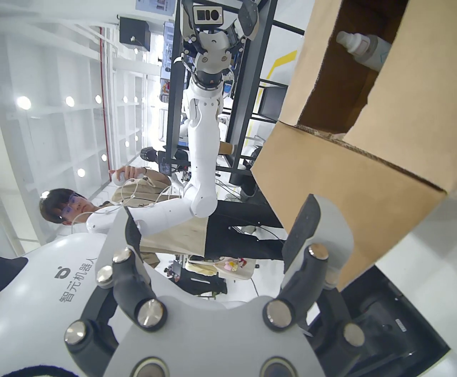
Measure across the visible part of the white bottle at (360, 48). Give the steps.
Actual size ≈ 3.4 cm
Opposite edges: (355, 60), (367, 35)
Size in pixels = √((367 - 355)² + (60 - 35)²) = 28 px
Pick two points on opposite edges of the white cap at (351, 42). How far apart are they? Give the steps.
Actual size ≈ 2.5 cm
Opposite edges: (348, 52), (355, 33)
Size in pixels = √((355 - 348)² + (52 - 33)²) = 20 px
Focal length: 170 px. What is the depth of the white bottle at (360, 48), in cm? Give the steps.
Depth = focal length × actual size / size in pixels = 170 × 3.4 / 28 = 20.6 cm
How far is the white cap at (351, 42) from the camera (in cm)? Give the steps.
Depth = focal length × actual size / size in pixels = 170 × 2.5 / 20 = 21.2 cm
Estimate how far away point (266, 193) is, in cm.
30.2
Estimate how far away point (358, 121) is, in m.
0.174
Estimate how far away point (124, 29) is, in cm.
253.4
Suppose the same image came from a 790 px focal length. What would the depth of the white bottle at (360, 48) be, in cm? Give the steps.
Depth = focal length × actual size / size in pixels = 790 × 3.4 / 28 = 95.9 cm
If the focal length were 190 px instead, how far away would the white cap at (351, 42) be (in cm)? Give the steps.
Depth = focal length × actual size / size in pixels = 190 × 2.5 / 20 = 23.8 cm
